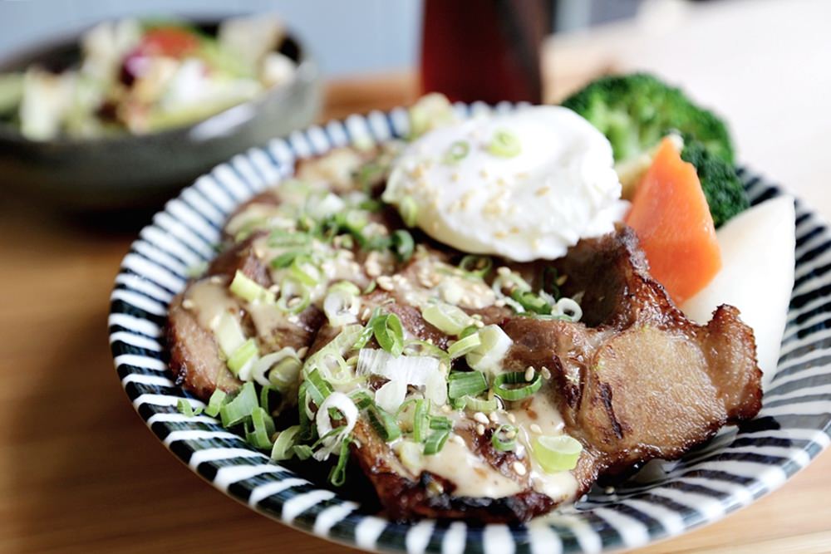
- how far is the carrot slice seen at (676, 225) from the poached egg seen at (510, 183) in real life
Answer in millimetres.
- The distance is about 48 mm.
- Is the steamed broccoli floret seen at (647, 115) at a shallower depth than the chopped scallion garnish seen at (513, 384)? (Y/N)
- N
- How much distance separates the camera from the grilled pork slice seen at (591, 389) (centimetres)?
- That's 28.4 cm.
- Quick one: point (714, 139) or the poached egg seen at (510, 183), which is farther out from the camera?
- The farther one is point (714, 139).
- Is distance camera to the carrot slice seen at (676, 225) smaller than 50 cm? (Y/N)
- Y
